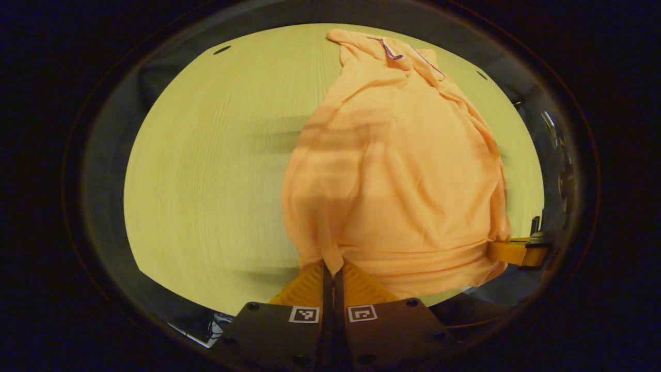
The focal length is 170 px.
What depth would a depth sensor at the camera report for the peach shirt located at (393, 176)?
a) 35 mm
b) 70 mm
c) 290 mm
d) 143 mm
d
How far is the pale wooden table located at (207, 171) away from the point at (466, 235)?
a) 675 mm
b) 316 mm
c) 3070 mm
d) 1439 mm
b
From where this photo was taken, how far away is the pale wooden table located at (207, 171)?
a) 150 mm
b) 257 mm
a
Quick one: depth of the point at (356, 67)?
a) 298 mm
b) 168 mm
b
Which is further off, the point at (350, 288) or the point at (229, 151)?
a) the point at (229, 151)
b) the point at (350, 288)
a
